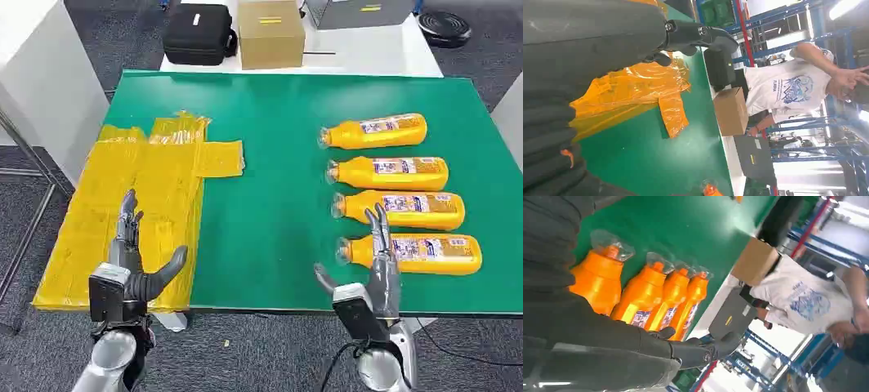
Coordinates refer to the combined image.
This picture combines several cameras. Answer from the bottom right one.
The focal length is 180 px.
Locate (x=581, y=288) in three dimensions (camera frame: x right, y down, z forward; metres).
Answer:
(-0.151, -0.008, 0.231)

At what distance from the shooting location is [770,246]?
0.777m

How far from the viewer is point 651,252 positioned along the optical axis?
35.1 centimetres

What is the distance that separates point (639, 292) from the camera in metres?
0.332

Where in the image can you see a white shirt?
(808,298)

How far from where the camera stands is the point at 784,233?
0.801 metres

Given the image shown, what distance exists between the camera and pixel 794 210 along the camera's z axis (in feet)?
2.551

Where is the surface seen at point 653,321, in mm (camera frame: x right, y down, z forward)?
(-106, 65, 435)

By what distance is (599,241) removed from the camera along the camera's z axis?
24.4cm

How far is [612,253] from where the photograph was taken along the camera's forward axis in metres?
0.245

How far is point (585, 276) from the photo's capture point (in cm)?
23.3

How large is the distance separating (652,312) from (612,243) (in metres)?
0.216
